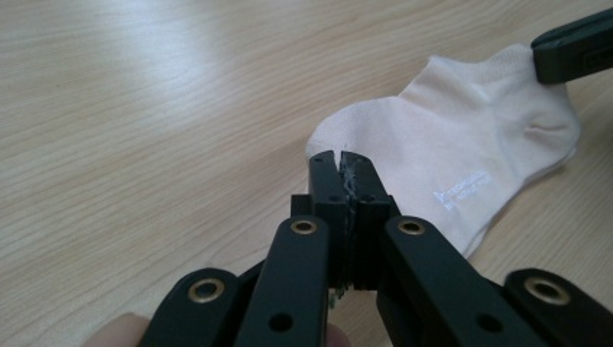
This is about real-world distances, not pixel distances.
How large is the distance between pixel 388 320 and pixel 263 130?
137 millimetres

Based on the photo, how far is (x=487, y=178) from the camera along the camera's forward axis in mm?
168

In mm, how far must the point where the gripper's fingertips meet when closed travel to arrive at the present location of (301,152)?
72

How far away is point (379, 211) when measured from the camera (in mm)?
83

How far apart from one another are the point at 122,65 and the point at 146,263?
0.14 metres

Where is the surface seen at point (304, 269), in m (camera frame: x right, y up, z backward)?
(0.000, -0.019, -0.062)

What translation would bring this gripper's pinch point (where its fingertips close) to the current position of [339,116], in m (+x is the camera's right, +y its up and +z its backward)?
(0.006, 0.035, -0.036)

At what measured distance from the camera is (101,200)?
0.496ft

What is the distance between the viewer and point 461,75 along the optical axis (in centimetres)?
18.5

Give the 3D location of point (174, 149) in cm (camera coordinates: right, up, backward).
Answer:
(-7.3, 1.3, -17.4)

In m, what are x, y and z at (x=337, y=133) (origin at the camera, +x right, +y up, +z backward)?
(0.014, 0.018, -0.143)

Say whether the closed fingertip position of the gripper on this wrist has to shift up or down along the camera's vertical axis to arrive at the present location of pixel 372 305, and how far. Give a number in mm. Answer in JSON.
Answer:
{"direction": "down", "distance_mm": 50}

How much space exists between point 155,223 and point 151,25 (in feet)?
0.56

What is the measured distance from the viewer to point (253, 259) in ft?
0.47

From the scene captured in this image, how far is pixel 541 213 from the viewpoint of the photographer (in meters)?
0.17

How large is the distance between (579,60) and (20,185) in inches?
11.46

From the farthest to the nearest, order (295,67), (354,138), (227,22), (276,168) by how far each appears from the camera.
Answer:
(227,22), (295,67), (276,168), (354,138)

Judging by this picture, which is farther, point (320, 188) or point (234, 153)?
point (234, 153)

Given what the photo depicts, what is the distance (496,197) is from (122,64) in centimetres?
24.4

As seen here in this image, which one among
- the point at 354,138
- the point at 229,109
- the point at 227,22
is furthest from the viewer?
the point at 227,22

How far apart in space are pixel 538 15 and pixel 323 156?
34.4 centimetres

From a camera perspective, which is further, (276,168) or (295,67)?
(295,67)

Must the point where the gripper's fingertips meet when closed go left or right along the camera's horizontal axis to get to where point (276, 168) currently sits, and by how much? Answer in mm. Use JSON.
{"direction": "left", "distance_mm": 26}

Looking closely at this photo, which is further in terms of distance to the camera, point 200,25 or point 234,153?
point 200,25

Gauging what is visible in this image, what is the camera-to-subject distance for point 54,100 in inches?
7.27

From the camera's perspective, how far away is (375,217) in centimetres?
8.4

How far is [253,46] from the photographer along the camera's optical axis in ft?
0.77
